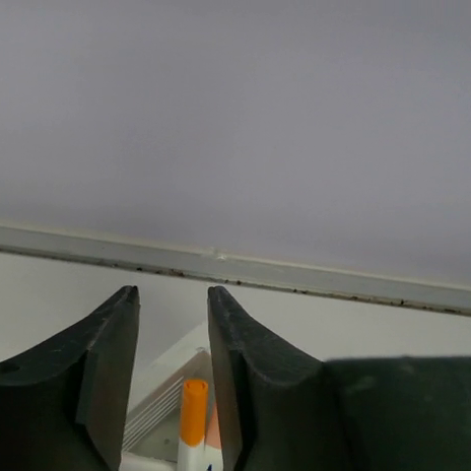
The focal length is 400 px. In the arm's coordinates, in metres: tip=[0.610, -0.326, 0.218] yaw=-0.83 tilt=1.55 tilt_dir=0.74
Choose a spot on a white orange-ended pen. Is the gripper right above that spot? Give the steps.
White orange-ended pen: at (196, 388)
Going straight down, the gripper lands at: (162, 360)
Error right in the image ≈ 0.018 m
Error up in the image ≈ -0.012 m
Image right, in the arm's axes = (cos(yaw), sin(yaw)) = (cos(-0.83), sin(-0.83)) = (0.675, -0.738)
Image up, in the arm's axes = (-sin(yaw), cos(yaw)) = (0.738, 0.675)
Move = error right × image right + error up × image up = 0.018 × (0.675, -0.738) + (-0.012) × (0.738, 0.675) = (0.003, -0.021) m
New position = tip + move = (0.610, -0.326) + (0.003, -0.021) = (0.613, -0.347) m
Distance to move = √(0.003² + (-0.021)²) = 0.021 m
Lined up (within 0.02 m)? 0.021 ≥ 0.02, so no
